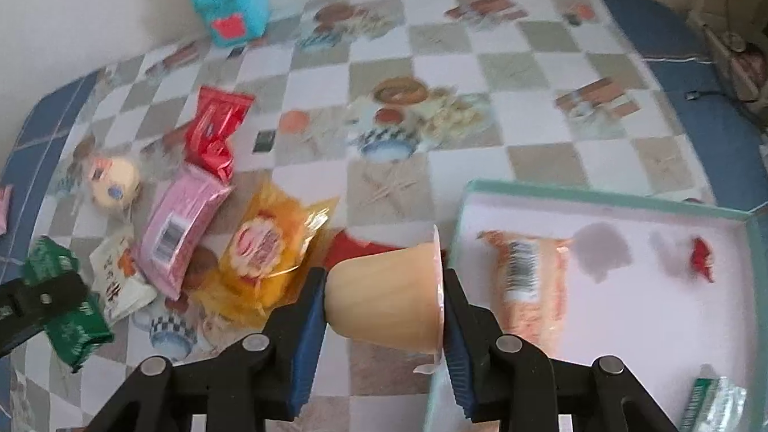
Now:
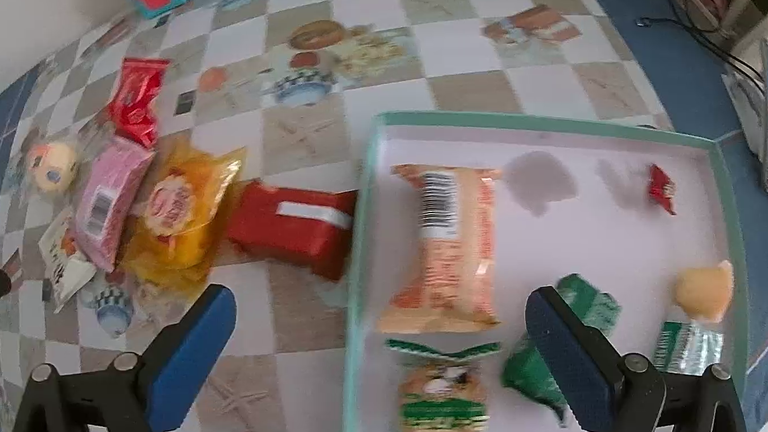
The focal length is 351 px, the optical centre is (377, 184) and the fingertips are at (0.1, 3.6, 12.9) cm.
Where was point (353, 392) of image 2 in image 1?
out of view
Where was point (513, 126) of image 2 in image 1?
[583, 199]
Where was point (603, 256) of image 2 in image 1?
[650, 321]
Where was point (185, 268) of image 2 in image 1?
[264, 308]
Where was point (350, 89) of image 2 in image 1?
[434, 151]
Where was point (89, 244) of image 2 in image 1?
[154, 269]
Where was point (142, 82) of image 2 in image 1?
[225, 116]
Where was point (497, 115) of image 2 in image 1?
[570, 189]
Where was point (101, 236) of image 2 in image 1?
[170, 264]
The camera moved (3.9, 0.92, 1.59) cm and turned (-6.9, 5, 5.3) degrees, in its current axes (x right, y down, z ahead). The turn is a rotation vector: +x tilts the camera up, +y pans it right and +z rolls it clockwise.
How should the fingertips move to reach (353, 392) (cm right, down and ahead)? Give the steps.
In image 1: out of view, so can't triangulate
Depth by eye ≈ 16.3 cm
Right of the camera ≈ -1.3 cm
Down from the camera ≈ 11.1 cm
From the fingertips = (right, down, depth) − fingertips = (-1.3, 11.1, 16.3) − (0.1, 3.6, 12.9) = (-1.4, 7.5, 3.4) cm
Would closing now pinch that exact spot? no
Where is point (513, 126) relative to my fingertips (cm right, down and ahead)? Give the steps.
In image 1: (583, 199)
Lens distortion: too large to triangulate
Depth by eye ≈ 21.8 cm
Right of the camera ≈ 9.0 cm
Down from the camera ≈ -3.9 cm
From the fingertips = (right, down, depth) − fingertips = (9.0, -3.9, 21.8) − (0.1, 3.6, 12.9) = (8.9, -7.5, 8.9) cm
Would closing now pinch that exact spot? no
